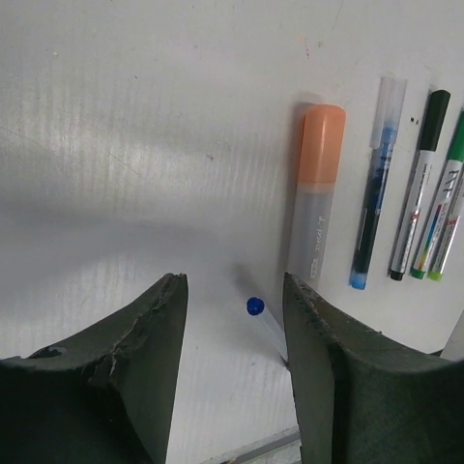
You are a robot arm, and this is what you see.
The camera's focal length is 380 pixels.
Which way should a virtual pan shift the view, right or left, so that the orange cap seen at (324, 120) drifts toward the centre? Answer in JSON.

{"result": "right"}

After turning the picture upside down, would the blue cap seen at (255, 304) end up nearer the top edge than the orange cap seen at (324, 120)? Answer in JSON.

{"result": "yes"}

